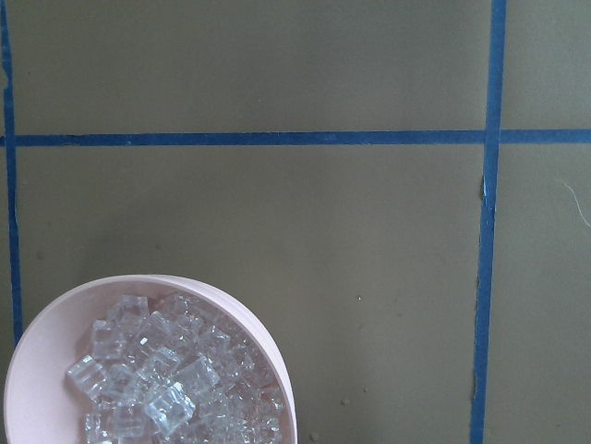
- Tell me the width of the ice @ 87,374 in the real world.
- Roughly 2.8 cm.
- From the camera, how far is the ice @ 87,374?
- Roughly 33.3 cm.
